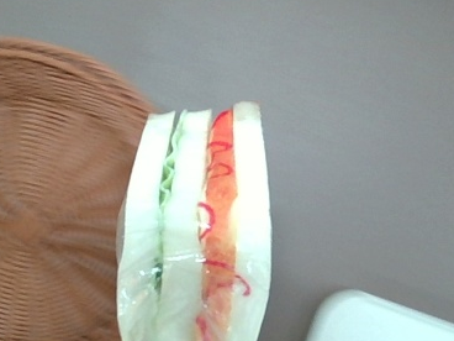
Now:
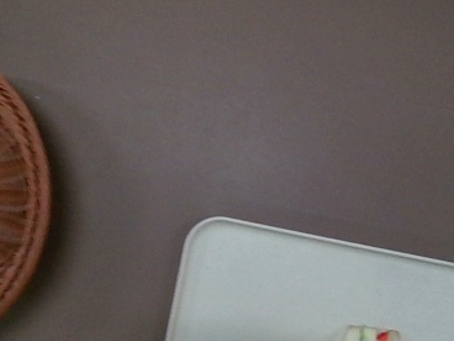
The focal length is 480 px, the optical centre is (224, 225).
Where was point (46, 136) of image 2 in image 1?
hidden
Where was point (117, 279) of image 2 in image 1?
out of view
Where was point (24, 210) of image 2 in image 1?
hidden
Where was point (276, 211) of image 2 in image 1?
[416, 293]
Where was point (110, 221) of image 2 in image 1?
hidden
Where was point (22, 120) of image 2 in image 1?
hidden
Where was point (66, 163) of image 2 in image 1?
hidden
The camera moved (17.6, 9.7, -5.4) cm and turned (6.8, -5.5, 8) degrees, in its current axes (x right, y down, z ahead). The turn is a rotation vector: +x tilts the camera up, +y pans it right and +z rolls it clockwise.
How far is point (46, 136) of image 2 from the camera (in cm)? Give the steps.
In image 1: hidden, so can't triangulate
Depth by eye ≈ 47.8 cm
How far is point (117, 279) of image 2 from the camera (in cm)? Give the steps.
In image 1: out of view, so can't triangulate
Depth by eye ≈ 47.0 cm
